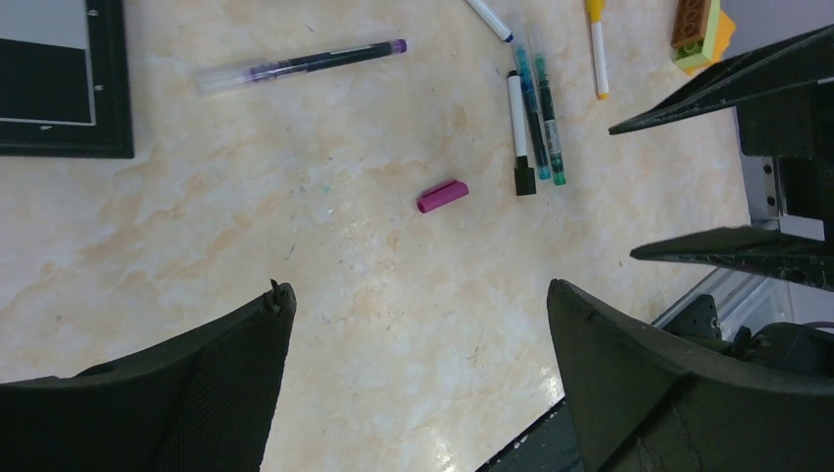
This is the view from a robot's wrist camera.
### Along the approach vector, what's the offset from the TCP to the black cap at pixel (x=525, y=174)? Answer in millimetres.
189 millimetres.

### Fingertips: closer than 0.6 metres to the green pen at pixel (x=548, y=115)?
Yes.

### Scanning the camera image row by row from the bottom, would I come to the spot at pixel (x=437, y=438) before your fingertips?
Yes.

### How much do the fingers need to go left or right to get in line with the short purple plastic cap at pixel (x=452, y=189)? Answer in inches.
Right by 0.8 inches.

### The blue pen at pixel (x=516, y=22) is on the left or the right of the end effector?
Right.

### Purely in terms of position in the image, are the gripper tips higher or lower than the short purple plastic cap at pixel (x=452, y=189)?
Lower.

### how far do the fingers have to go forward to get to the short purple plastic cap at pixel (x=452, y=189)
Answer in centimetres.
15.4 centimetres.

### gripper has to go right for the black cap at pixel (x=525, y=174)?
Yes.

